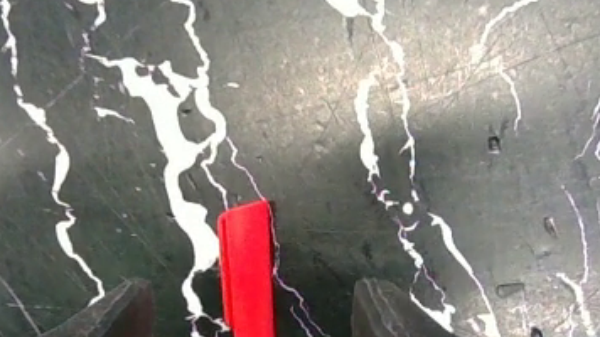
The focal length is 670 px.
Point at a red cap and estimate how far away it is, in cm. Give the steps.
Location: (246, 278)
Edge pixels: (220, 281), (274, 279)
Span in the image = √((274 - 220)² + (281 - 279)²) = 54 px
True span ≈ 1.5 cm
Distance from the camera = focal length × true span / span in the image = 670 × 1.5 / 54 = 18.6 cm
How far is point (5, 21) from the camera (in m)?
0.186
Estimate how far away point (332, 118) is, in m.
0.177
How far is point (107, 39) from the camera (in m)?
0.183
